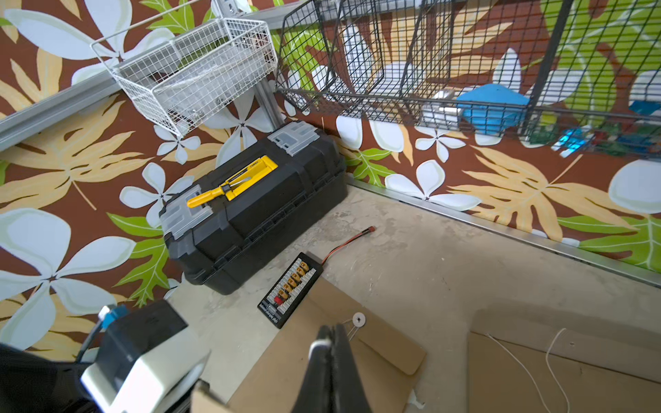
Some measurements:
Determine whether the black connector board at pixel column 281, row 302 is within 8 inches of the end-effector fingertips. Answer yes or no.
no
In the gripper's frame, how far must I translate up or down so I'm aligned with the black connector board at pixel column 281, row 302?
down by 11.4 inches
